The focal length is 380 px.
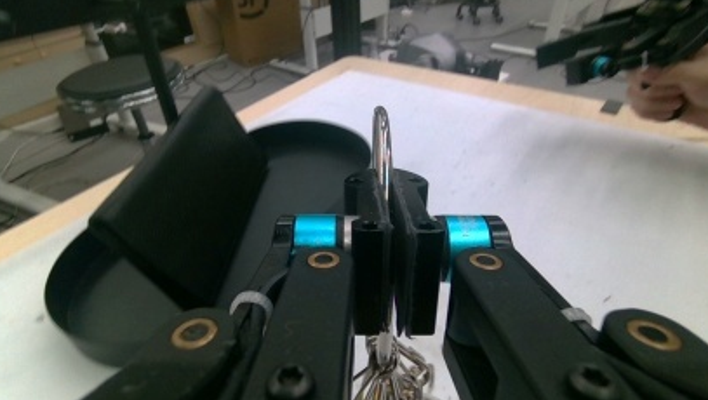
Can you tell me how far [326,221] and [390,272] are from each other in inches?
0.76

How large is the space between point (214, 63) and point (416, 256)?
9.225 ft

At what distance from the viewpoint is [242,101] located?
79.94 inches

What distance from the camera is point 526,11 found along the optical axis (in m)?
3.428

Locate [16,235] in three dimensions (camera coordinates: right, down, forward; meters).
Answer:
(-0.319, 0.034, 0.348)

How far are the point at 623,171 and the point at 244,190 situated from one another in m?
0.376

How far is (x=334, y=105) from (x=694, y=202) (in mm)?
406

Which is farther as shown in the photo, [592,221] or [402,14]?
[402,14]

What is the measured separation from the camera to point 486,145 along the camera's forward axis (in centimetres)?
43.0

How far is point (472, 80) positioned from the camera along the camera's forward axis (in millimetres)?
624

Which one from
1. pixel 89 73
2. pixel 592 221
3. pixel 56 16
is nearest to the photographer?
pixel 56 16

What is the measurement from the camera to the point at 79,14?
0.216m

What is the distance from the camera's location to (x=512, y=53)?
2.540m

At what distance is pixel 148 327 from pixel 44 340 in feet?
0.231

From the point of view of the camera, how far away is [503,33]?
290.1 cm

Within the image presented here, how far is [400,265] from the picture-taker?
0.086 m

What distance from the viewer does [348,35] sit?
52.17 inches

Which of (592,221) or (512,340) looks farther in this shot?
(592,221)

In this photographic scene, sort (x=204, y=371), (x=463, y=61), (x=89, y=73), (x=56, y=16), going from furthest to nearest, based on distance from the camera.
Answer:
(x=463, y=61) > (x=89, y=73) > (x=56, y=16) > (x=204, y=371)

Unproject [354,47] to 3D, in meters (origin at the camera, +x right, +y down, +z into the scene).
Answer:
(0.000, -0.552, 1.360)

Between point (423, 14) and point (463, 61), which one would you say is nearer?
point (463, 61)

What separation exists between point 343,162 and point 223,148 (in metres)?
0.127

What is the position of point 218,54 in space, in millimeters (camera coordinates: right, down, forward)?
(-944, -1012, 2589)
